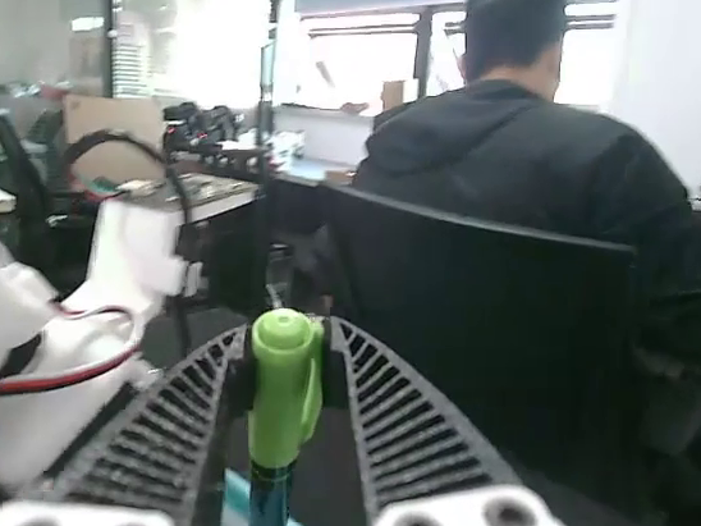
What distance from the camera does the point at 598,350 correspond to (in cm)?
62.4

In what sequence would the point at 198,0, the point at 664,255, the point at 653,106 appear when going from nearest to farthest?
the point at 664,255, the point at 653,106, the point at 198,0

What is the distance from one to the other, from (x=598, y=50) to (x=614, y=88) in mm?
193

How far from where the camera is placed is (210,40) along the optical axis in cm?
296.1

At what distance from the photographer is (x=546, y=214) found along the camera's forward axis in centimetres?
66.9

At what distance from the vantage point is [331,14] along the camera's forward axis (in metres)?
2.879

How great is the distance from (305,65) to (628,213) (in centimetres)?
262.3

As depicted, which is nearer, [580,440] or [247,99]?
[580,440]

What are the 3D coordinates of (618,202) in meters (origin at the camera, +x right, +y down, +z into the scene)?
(0.285, -0.065, 0.633)

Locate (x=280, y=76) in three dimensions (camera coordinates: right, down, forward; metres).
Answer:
(-0.374, -1.002, 3.064)

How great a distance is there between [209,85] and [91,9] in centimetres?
66.8

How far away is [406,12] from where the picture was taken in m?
2.624

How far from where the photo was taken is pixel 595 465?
679 millimetres

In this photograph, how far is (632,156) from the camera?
635mm

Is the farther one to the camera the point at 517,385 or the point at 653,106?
the point at 653,106

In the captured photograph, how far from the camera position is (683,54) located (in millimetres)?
2039

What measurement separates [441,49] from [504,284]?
2162 mm

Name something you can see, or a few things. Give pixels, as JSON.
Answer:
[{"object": "pen", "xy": [285, 387]}]
